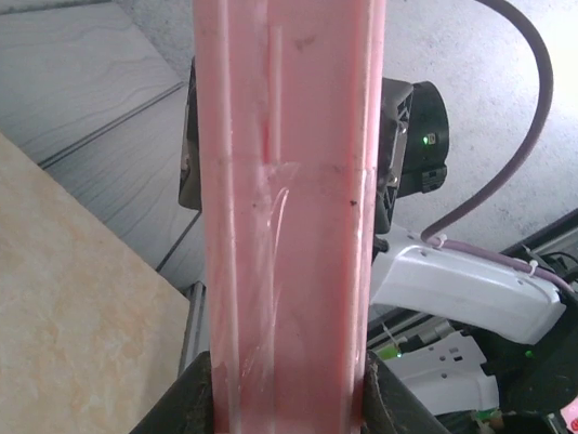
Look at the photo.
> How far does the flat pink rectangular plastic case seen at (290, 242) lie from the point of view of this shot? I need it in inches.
about 3.0 inches
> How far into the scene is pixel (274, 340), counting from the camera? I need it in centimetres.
about 7.9 centimetres
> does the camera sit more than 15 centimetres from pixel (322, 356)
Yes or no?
no
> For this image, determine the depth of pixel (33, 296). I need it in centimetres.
about 42.4 centimetres
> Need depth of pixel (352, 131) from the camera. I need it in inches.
about 2.9 inches
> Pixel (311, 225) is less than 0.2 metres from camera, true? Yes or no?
yes
